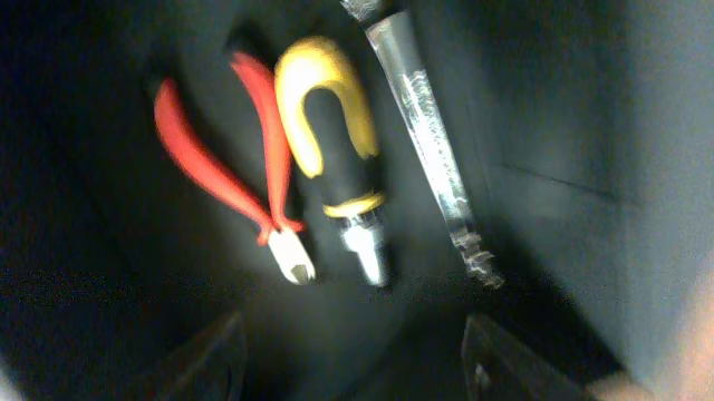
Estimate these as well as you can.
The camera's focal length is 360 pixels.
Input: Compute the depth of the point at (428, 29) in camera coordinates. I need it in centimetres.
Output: 16.2 cm from the camera.
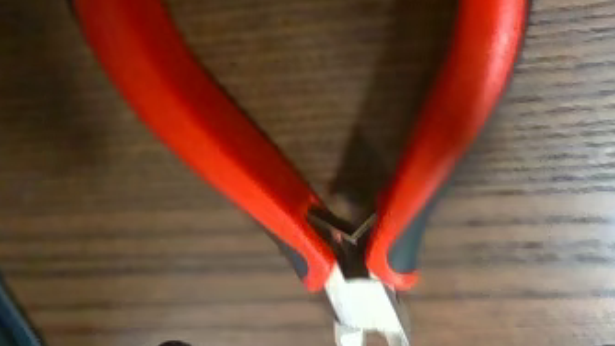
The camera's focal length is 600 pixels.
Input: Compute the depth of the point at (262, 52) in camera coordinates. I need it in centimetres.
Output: 10.7 cm from the camera.
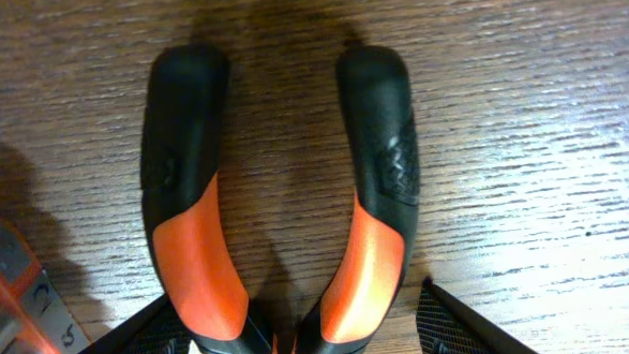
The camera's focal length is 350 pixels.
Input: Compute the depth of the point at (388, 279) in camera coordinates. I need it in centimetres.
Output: 6.9 cm from the camera.
